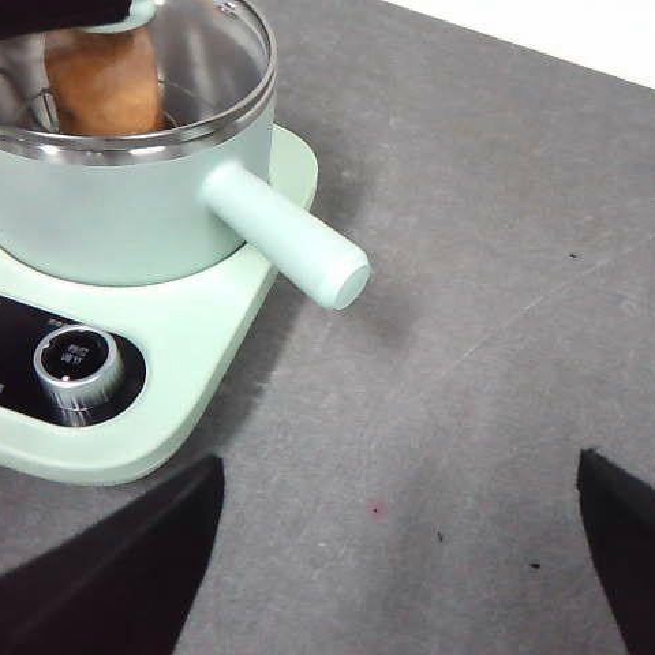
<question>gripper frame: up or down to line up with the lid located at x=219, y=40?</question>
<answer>It's up.</answer>
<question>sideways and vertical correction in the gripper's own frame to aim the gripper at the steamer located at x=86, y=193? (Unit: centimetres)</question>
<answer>You'd move 13.4 cm left and 2.9 cm up.</answer>
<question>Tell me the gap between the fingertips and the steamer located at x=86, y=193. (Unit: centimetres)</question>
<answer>I estimate 21.4 cm.</answer>
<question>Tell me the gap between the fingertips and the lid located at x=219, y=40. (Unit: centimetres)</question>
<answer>I estimate 27.8 cm.</answer>
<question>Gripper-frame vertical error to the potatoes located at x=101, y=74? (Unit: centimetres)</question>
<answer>You'd move 7.7 cm up.</answer>
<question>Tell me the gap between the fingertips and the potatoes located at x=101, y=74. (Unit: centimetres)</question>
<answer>I estimate 25.4 cm.</answer>
